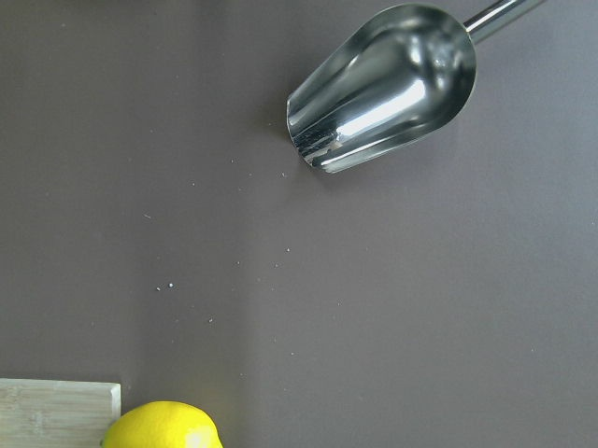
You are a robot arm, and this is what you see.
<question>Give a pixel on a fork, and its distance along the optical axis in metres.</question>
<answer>can't see any fork</answer>
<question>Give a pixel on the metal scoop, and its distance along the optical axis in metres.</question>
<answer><384, 88>, 0.33 metres</answer>
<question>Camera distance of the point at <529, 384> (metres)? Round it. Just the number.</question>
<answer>0.36</answer>
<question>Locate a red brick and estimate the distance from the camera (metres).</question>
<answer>not in view</answer>
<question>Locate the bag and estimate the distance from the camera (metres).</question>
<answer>not in view</answer>
